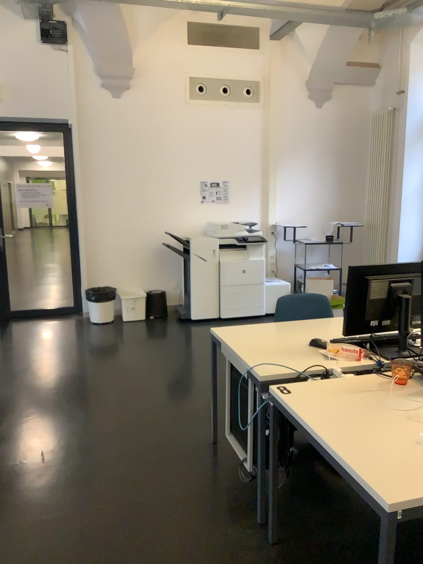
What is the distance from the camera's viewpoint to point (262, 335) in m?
2.68

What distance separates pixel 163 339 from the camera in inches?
196

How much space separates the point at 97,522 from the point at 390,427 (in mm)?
1451

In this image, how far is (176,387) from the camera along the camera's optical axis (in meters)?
3.75

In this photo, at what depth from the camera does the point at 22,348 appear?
184 inches

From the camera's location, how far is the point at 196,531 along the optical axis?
2164 mm

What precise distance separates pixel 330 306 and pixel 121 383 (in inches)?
70.1

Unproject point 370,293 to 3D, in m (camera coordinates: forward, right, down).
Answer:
(2.32, 0.79, 0.08)

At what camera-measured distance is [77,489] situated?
2.46 meters

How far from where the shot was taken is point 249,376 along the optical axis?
2.23m

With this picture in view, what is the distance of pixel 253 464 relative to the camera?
7.63 feet

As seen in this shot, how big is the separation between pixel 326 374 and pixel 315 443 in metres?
0.56

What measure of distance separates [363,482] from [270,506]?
949 millimetres

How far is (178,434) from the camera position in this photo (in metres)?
3.02

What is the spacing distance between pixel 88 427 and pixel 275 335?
4.65 ft

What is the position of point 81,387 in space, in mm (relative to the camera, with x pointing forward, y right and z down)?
(3742, -1024, 888)

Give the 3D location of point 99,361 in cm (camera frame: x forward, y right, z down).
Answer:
(432, -102, 78)

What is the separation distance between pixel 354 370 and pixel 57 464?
1749 mm
